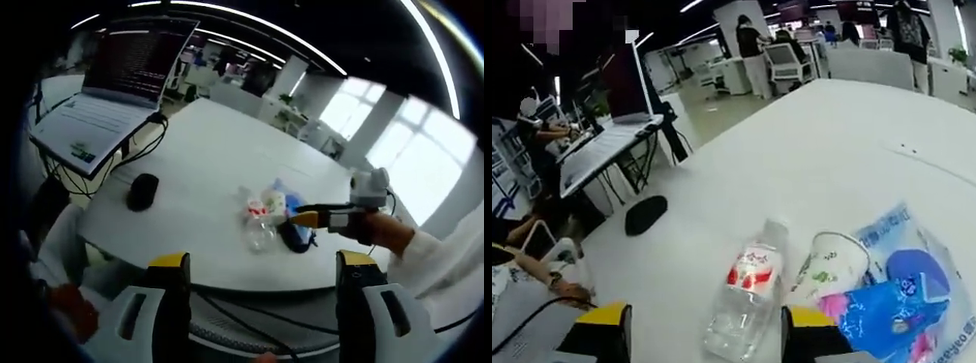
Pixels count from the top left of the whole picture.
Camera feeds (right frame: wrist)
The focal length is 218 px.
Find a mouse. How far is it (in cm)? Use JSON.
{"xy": [645, 214], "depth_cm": 41.5}
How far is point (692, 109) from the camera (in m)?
4.20
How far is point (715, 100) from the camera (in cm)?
410.5
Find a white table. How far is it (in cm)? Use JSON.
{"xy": [849, 148], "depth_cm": 36.0}
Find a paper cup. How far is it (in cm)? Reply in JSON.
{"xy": [827, 263], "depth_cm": 16.8}
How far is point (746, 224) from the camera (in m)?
0.32
